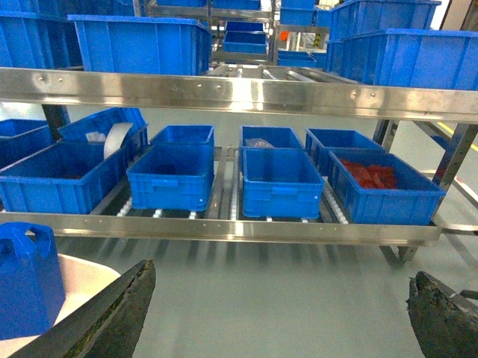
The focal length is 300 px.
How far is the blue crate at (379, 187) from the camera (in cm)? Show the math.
Real size ≈ 46.1 cm
Opposite edges: (331, 186), (442, 189)
Apparent size = √((442 - 331)² + (189 - 186)²) = 111 px
Depth = focal length × real size / apparent size = 300 × 46.1 / 111 = 124.6 cm
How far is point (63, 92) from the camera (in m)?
0.888
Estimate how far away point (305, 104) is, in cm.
91.9
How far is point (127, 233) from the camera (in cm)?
119.7
